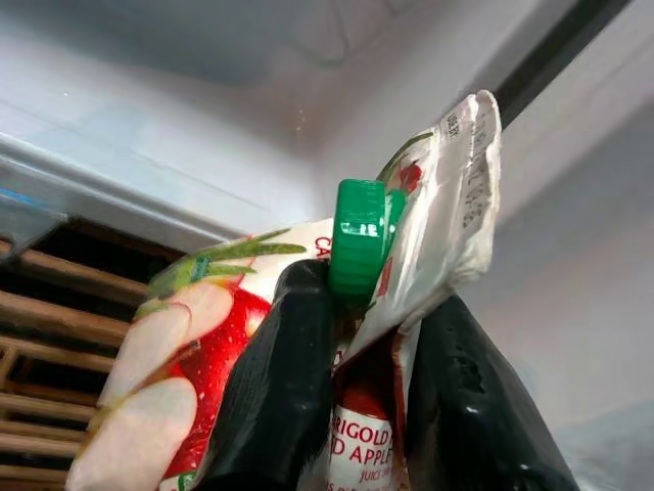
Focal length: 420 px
From the lens, pixel (x=50, y=207) is about 21 cm away.
The range from the camera to pixel (x=442, y=187) is 7 cm.
Of pixel (x=591, y=177) and pixel (x=68, y=151), the one sitting further away is pixel (x=68, y=151).
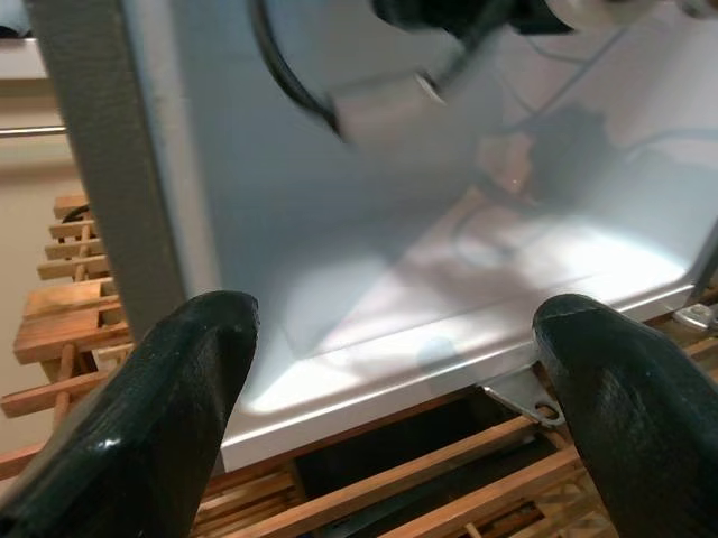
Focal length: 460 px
From the lens, pixel (x=55, y=352) is about 30 cm away.
The range from the camera to pixel (x=504, y=335) is 28 cm.
Of pixel (x=478, y=278) and pixel (x=343, y=374), the one sitting further away is pixel (x=478, y=278).
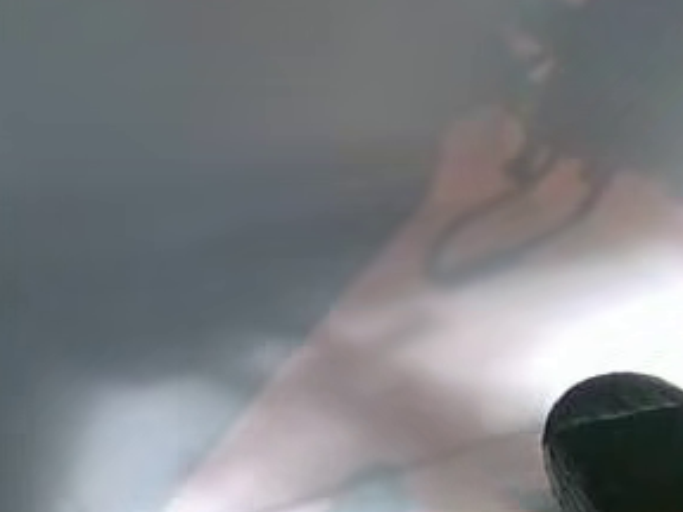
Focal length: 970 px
From the lens, pixel (x=480, y=404) is about 34 cm away.
The range from the camera to pixel (x=530, y=261) is 43 cm.
Of pixel (x=162, y=399) and pixel (x=617, y=406), the one sitting further away is pixel (x=162, y=399).
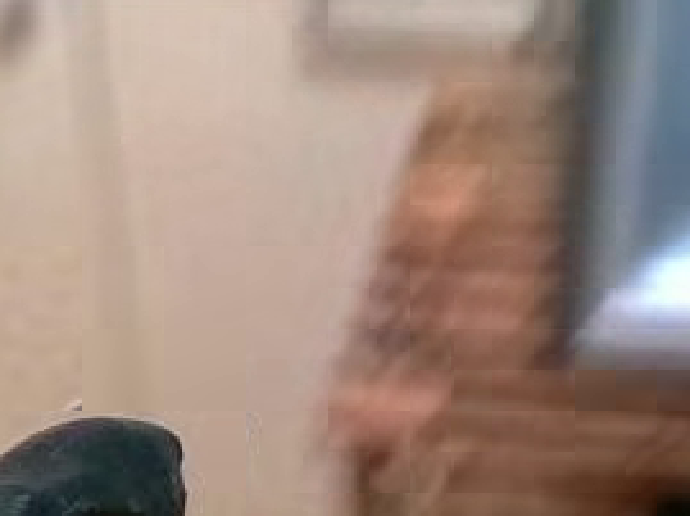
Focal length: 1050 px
From the lens, pixel (x=416, y=60) is about 86 cm away.
The range from the camera to pixel (x=175, y=463) is 10 cm.
Of pixel (x=555, y=453) and pixel (x=409, y=109), the one sitting further away is pixel (x=409, y=109).
